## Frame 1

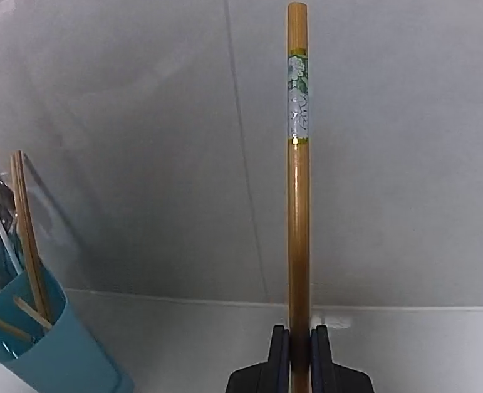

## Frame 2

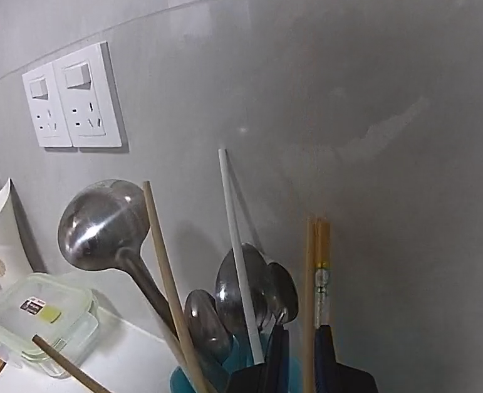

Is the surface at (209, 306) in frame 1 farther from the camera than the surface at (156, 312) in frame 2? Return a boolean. true
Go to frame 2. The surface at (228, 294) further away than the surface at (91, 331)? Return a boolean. false
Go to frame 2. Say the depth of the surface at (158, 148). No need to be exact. ~28 centimeters
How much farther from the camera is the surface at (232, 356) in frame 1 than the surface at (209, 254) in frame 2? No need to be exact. 5 centimeters
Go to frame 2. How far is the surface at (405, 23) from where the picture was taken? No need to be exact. ~15 centimeters
